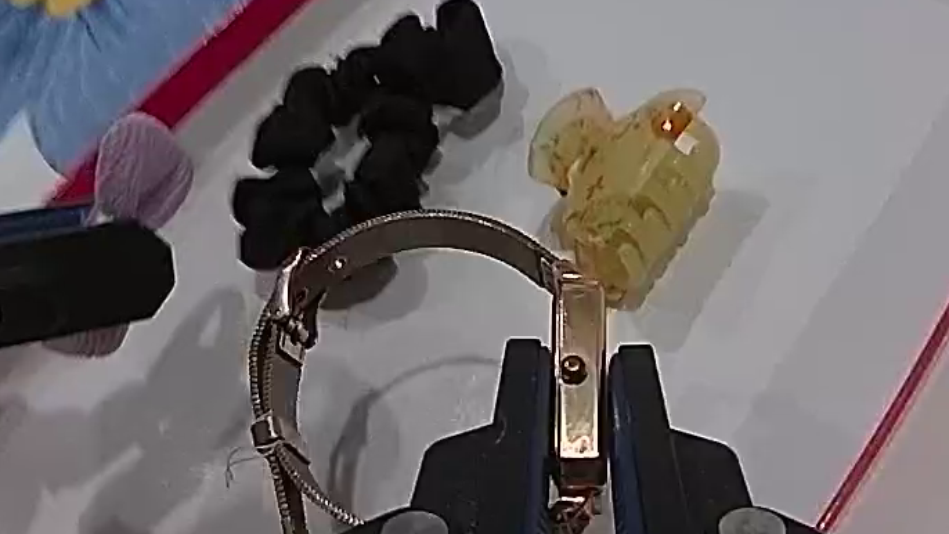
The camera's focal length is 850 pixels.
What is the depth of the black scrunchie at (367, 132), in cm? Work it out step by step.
Real size ~ 8.0 cm
Edge pixels: (229, 204), (501, 66)
Apparent size = sqrt((501 - 229)**2 + (204 - 66)**2) = 305 px
Depth = focal length * real size / apparent size = 850 * 8.0 / 305 = 22.3 cm
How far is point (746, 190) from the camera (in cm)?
18.9
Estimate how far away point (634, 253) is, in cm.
16.9
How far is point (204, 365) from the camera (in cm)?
19.5
